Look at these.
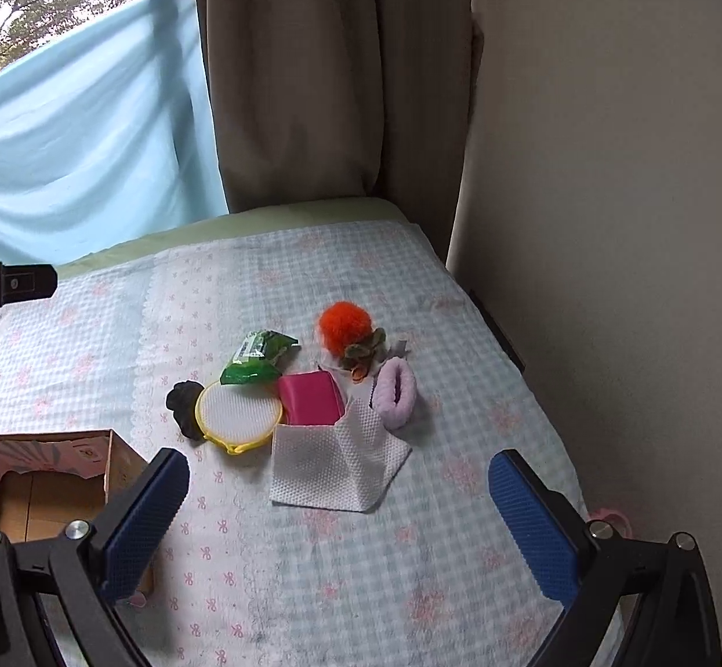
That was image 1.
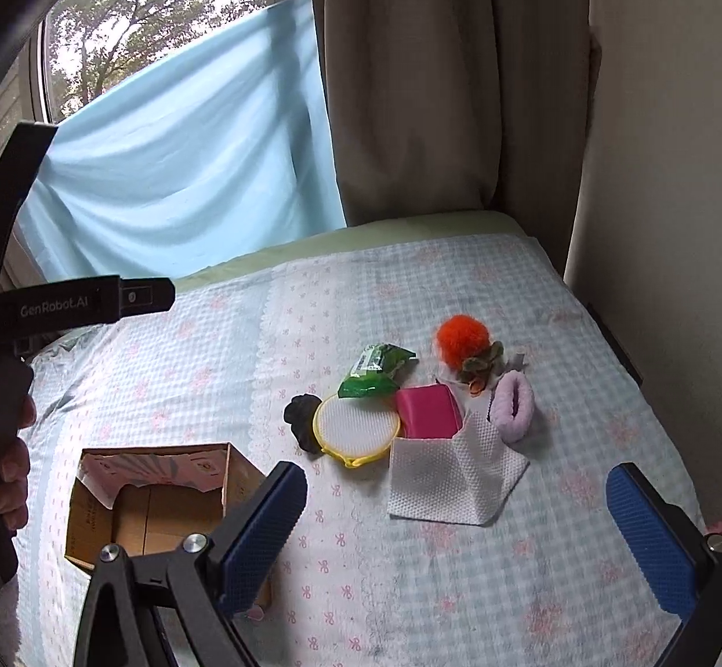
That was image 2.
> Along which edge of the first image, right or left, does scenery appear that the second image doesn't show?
right
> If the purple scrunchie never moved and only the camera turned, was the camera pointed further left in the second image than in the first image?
yes
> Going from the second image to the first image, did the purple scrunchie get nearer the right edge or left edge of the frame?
left edge
